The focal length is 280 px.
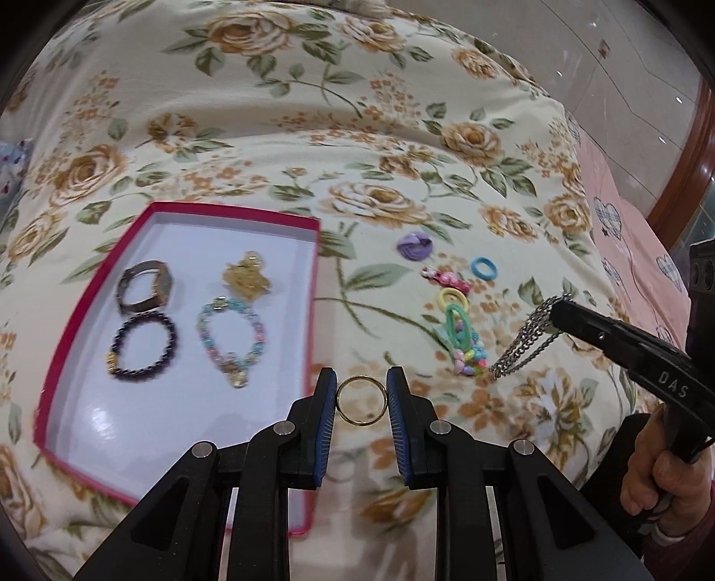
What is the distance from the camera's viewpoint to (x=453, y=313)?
0.25 metres

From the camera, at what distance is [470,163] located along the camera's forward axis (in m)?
0.58

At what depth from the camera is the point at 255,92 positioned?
1.197 ft

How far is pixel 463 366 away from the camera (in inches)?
8.84

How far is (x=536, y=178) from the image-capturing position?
1.875ft

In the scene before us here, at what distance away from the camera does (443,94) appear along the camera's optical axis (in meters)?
0.50

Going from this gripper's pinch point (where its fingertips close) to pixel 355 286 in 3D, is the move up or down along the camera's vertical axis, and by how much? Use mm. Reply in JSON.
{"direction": "up", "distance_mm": 54}

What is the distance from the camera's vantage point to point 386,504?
0.14m

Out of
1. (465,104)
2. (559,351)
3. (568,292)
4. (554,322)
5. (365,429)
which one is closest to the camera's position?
(554,322)

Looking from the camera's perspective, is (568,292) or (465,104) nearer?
(568,292)

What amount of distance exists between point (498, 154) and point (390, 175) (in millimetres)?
371

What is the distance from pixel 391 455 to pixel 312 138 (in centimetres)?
52.7

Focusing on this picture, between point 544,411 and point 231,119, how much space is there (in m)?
0.63

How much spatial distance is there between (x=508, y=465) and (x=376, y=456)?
0.409ft

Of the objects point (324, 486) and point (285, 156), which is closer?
point (324, 486)

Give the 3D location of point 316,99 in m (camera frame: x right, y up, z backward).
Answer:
(-0.089, 0.400, -0.420)

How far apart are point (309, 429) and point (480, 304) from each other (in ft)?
0.88

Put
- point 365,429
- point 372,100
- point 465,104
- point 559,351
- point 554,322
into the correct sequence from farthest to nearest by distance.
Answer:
point 465,104, point 372,100, point 559,351, point 365,429, point 554,322

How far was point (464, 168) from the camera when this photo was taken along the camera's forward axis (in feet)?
1.85

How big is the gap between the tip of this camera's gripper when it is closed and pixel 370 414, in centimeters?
7.3

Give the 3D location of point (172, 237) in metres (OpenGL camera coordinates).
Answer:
(-0.212, 0.076, -0.247)

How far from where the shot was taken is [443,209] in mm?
418

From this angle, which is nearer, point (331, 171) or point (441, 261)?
point (441, 261)

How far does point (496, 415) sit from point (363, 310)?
6.04 inches

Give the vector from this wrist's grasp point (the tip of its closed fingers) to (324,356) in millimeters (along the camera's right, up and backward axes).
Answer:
(-30, -5, -84)

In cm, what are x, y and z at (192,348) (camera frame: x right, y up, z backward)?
(-13.3, -3.3, -18.5)

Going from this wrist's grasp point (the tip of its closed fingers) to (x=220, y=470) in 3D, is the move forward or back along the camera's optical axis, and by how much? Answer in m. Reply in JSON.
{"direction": "back", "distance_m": 0.069}
